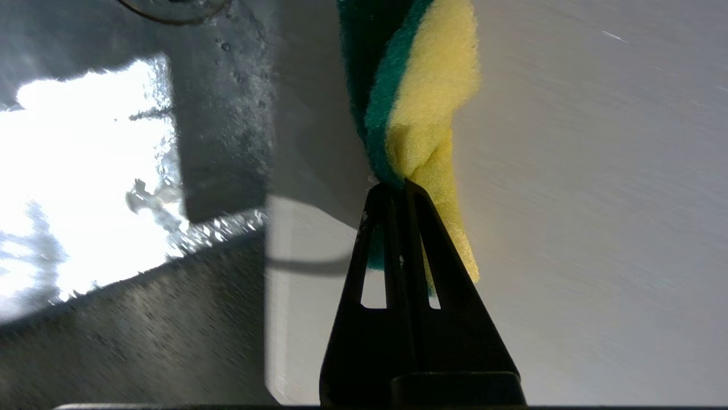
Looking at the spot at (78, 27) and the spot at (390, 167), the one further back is the spot at (78, 27).
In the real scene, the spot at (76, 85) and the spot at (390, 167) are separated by 11.5 inches, point to point.
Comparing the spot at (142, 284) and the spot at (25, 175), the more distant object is the spot at (142, 284).
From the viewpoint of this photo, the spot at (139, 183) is 12.9 inches away.
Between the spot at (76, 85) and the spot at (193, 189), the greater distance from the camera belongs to the spot at (193, 189).
